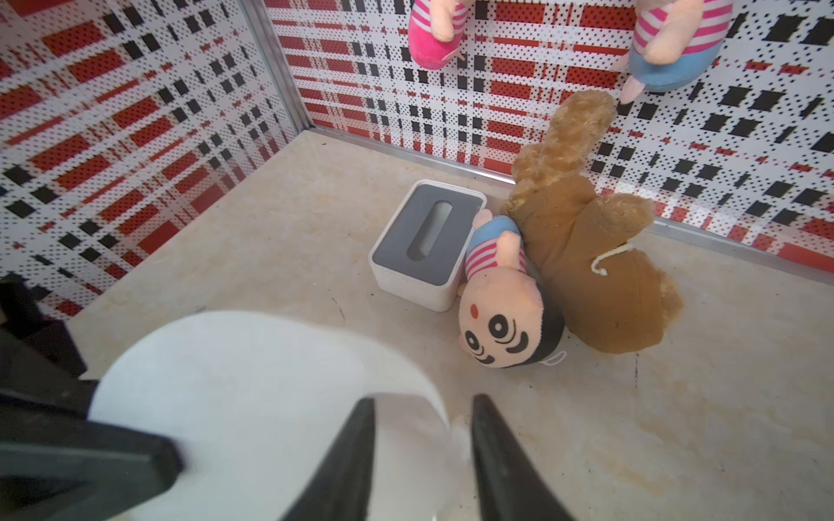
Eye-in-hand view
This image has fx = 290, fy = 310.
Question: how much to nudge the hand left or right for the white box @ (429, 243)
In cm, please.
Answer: 1.1 cm right

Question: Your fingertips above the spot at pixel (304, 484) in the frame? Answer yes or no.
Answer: yes

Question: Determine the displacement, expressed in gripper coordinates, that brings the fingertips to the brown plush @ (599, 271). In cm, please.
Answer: 19.2 cm right, 6.7 cm down and 21.5 cm forward

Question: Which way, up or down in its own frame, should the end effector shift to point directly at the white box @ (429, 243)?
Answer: down

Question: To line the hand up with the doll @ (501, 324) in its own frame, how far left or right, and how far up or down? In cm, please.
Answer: 8.1 cm right and 10.4 cm down

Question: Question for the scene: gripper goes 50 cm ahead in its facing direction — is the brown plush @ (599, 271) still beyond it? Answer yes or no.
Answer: no

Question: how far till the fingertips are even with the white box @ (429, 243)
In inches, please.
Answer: 12.7 in

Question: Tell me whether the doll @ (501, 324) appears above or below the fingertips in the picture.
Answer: above

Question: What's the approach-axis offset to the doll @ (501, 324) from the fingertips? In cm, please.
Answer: 17.7 cm

